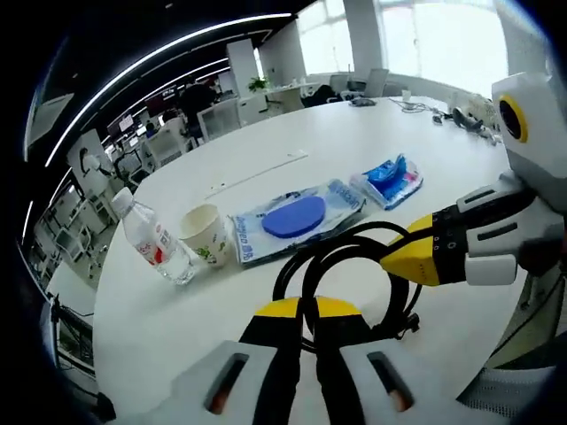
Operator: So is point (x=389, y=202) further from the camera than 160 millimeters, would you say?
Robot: Yes.
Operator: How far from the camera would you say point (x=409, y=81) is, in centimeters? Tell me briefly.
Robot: Relative to the camera, point (x=409, y=81) sits at a depth of 156.7 centimeters.
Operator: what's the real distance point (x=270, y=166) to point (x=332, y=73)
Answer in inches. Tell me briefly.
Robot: Measured point to point, point (x=270, y=166) and point (x=332, y=73) are 139.5 inches apart.
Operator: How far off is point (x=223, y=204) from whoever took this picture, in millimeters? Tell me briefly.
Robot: Point (x=223, y=204) has a depth from the camera of 392 millimeters.
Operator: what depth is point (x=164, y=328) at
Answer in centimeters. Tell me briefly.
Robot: Seen from the camera, point (x=164, y=328) lies at a depth of 19.6 centimeters.
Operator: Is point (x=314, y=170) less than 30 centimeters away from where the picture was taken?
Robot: No.
